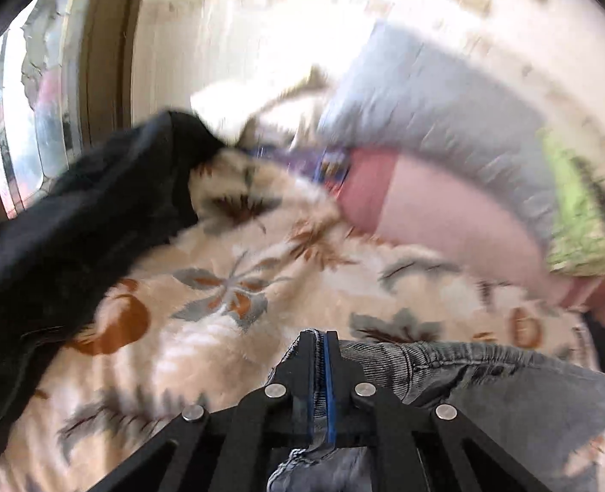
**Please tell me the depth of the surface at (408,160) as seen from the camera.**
Around 19.5 inches

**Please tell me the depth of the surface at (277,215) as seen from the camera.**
Around 18.4 inches

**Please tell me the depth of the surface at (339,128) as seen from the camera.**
Around 18.8 inches

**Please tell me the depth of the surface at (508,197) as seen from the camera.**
Around 17.1 inches

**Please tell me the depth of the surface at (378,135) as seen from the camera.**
Around 18.8 inches

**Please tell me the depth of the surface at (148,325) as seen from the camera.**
Around 9.8 inches

